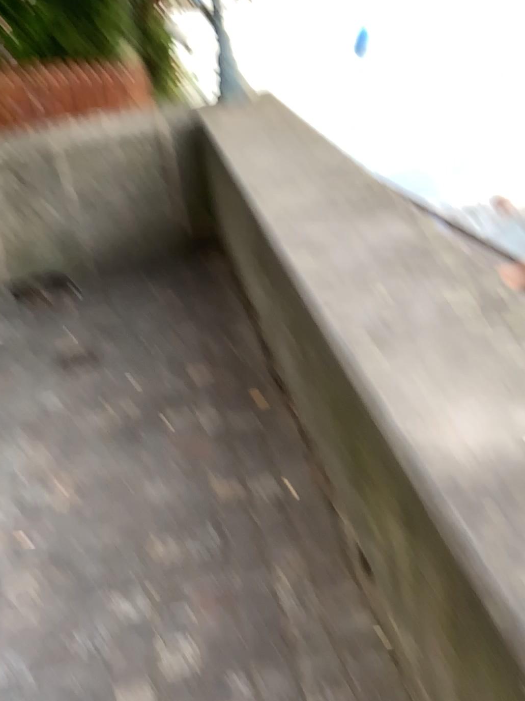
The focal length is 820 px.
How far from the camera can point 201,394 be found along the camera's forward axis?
10.1 ft

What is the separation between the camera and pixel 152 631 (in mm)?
2050

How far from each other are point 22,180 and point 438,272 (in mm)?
2944

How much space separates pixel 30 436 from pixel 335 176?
57.2 inches

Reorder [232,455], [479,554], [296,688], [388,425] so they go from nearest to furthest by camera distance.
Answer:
[479,554]
[388,425]
[296,688]
[232,455]

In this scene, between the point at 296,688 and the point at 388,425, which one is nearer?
the point at 388,425

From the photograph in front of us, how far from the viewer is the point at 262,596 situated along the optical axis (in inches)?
82.5

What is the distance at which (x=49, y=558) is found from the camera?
7.72 ft

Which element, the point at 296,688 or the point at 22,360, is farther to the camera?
the point at 22,360

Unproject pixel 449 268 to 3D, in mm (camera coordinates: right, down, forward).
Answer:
(436, -192, 1925)

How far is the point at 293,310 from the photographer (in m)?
2.09

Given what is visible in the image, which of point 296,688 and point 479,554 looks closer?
point 479,554

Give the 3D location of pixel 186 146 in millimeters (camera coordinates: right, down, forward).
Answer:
(-402, -1079, 4281)

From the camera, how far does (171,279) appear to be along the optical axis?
13.8 feet

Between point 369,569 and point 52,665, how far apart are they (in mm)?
803

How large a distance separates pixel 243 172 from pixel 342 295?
1.21 metres

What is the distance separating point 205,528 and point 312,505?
31 centimetres

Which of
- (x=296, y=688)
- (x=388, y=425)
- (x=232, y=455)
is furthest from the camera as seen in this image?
(x=232, y=455)

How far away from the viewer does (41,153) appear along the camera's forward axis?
421 cm

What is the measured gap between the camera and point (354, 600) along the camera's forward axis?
2.05m

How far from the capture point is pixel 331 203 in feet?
8.16

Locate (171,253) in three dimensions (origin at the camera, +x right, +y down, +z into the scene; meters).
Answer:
(-0.51, -0.54, 4.53)

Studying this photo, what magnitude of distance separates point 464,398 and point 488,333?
0.24 meters
